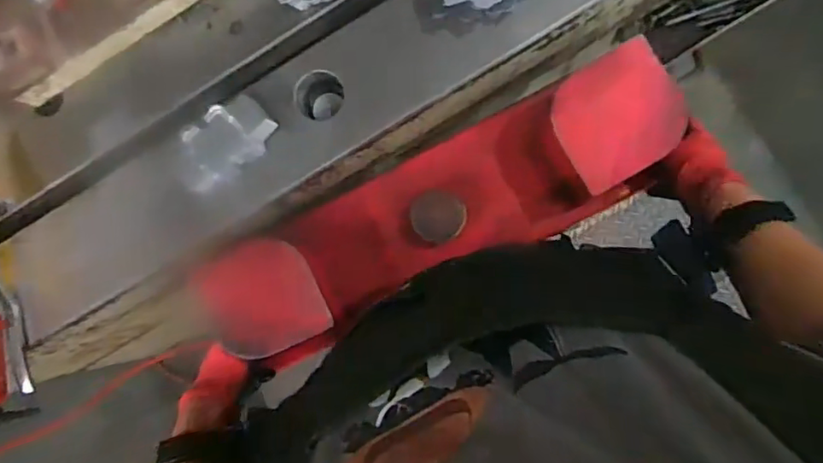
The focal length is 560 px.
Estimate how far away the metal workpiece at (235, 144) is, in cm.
56.7
